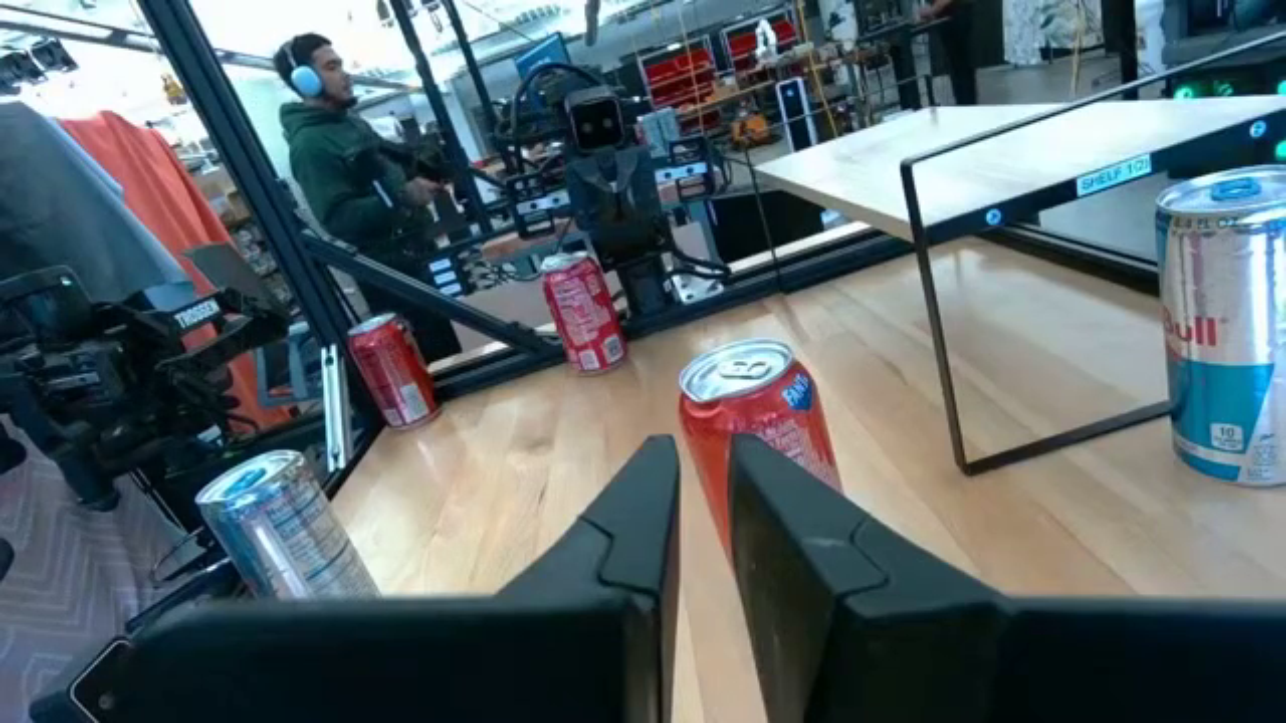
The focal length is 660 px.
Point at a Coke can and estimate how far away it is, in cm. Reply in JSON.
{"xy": [577, 298], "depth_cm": 66.0}
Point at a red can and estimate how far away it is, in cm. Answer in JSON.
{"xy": [382, 342], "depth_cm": 70.5}
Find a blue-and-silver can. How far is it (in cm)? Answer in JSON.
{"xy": [1220, 211], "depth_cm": 25.9}
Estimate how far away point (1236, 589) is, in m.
0.256
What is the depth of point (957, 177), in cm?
38.2
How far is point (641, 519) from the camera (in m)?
0.073
